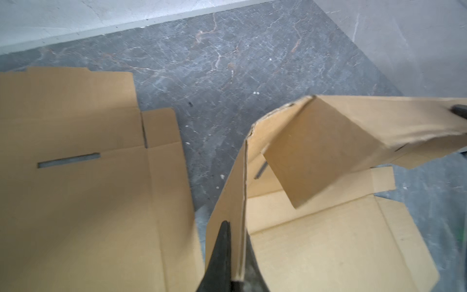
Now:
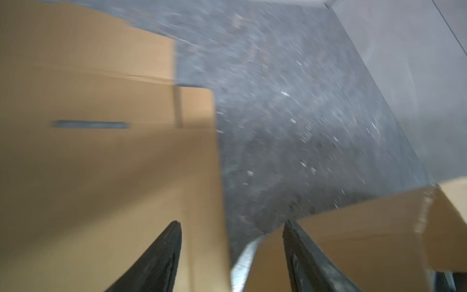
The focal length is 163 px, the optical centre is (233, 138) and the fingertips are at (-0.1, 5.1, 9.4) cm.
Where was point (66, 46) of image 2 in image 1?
[38, 101]
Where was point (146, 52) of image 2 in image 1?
[108, 89]
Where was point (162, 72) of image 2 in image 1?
[126, 102]
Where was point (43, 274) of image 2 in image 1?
out of view
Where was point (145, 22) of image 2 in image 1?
[109, 62]
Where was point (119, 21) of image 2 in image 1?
[82, 70]
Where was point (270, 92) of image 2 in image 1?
[239, 95]
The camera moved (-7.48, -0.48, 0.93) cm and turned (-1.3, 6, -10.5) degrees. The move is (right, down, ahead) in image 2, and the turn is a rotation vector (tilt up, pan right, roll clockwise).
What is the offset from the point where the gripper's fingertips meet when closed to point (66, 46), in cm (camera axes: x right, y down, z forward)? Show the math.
Same point in image 1: (38, 101)
Lens distortion: small
Without the rotation = (38, 101) rotated by (1.3, -6, 10.5) degrees = (1, 49)
Shift in x = 1 - 66 = -65 px
Pixels from centre = 1 - 233 = -232 px
Depth = (focal length * move right - pixels from centre * move ahead) / shift = (163 * (-7.48) - (-232) * 0.93) / (-65) = (-1219.24 - (-215.76)) / (-65) = -1003.48 / (-65) = 15.4 cm
Right of the camera: about -15.8 cm
Down from the camera: about -8.1 cm
Offset = (right, down, depth) - fingertips = (-15.8, -8.1, 15.4) - (-0.1, 5.1, 9.4) = (-15.7, -13.2, 6.0) cm
If I closed now, would that point be between the fingertips? no
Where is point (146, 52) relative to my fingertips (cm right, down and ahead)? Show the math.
Same point in image 1: (108, 89)
Lens distortion: small
Without the rotation = (108, 89) rotated by (1.3, -6, 10.5) degrees = (90, 54)
Shift in x = 90 - 146 = -56 px
Pixels from centre = 90 - 233 = -143 px
Depth = (focal length * move right - pixels from centre * move ahead) / shift = (163 * (-7.48) - (-143) * 0.93) / (-56) = (-1219.24 - (-132.99)) / (-56) = -1086.25 / (-56) = 19.4 cm
Right of the camera: about -10.2 cm
Down from the camera: about -9.5 cm
Offset = (right, down, depth) - fingertips = (-10.2, -9.5, 19.4) - (-0.1, 5.1, 9.4) = (-10.1, -14.6, 10.0) cm
If I closed now, would that point be between the fingertips? no
